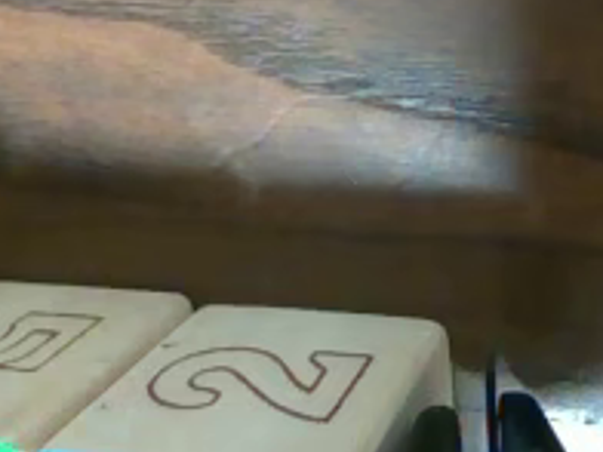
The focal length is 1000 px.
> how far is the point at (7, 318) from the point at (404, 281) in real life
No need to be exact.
I'd say 4 centimetres.
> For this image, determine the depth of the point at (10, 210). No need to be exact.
Looks like 13 centimetres.
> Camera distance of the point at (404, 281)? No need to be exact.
Its depth is about 11 centimetres.
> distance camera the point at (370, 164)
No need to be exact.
Roughly 10 centimetres from the viewpoint.
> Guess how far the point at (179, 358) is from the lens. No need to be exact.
10 centimetres from the camera.
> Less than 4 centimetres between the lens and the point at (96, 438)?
no
